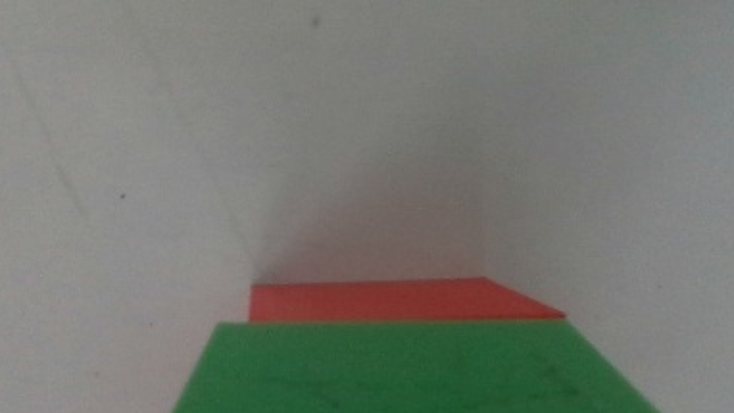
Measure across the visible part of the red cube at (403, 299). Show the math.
Real size ≈ 5.7 cm
Endpoints: (250, 302), (531, 298)
Apparent size = √((531 - 250)² + (302 - 298)²) = 281 px
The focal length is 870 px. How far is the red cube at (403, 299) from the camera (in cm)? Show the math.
Distance from the camera = focal length · real size / apparent size = 870 · 5.7 / 281 = 17.6 cm
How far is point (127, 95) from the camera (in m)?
0.169
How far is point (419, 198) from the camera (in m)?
0.177
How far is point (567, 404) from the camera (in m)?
0.103
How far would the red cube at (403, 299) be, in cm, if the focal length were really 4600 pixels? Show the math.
Distance from the camera = focal length · real size / apparent size = 4600 · 5.7 / 281 = 93.3 cm
